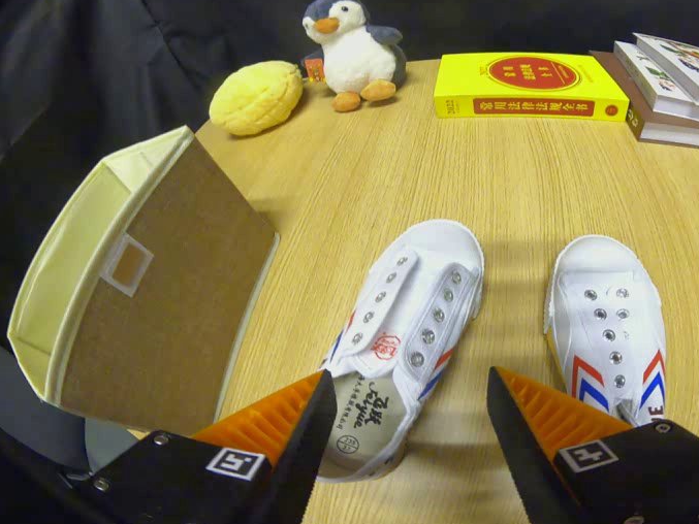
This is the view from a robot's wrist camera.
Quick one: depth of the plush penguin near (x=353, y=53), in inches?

16.3 in

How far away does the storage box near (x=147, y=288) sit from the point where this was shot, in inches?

8.6 in

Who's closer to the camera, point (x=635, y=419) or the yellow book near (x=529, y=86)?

Point (x=635, y=419)

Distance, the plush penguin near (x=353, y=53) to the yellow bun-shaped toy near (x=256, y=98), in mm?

172 mm

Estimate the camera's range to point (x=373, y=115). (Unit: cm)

45.6 cm

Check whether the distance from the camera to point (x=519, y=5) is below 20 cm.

No

